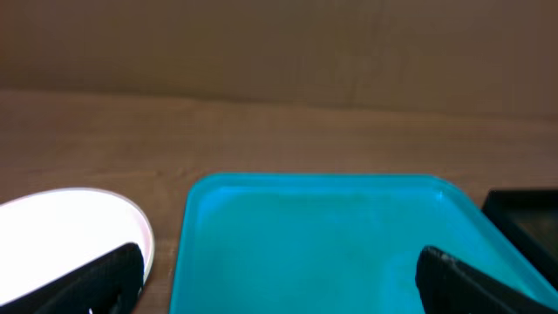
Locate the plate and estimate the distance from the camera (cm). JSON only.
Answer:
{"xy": [60, 228], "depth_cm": 30.3}

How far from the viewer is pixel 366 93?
2.205 ft

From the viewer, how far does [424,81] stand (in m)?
0.673

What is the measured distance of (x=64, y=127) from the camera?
474 millimetres

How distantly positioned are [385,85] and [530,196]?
0.355 meters

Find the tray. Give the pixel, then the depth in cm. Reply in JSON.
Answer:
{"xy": [323, 235], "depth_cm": 35.3}

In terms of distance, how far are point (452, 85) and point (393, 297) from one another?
592mm

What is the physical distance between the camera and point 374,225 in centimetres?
37.8

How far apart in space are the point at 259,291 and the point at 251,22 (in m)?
0.475

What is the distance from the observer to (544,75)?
0.704 m

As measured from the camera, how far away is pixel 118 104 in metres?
0.560

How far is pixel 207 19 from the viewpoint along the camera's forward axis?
0.532m

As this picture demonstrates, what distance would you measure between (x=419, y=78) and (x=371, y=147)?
25.6 centimetres

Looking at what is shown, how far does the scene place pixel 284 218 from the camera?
36.9cm

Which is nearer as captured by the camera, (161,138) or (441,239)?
(441,239)

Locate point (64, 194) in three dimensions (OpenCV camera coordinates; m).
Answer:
(-0.243, 0.042, 0.316)

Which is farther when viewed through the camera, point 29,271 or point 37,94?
point 37,94

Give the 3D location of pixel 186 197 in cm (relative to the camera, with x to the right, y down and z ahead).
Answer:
(-12.6, 5.3, 37.9)

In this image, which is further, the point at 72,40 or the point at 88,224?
the point at 72,40
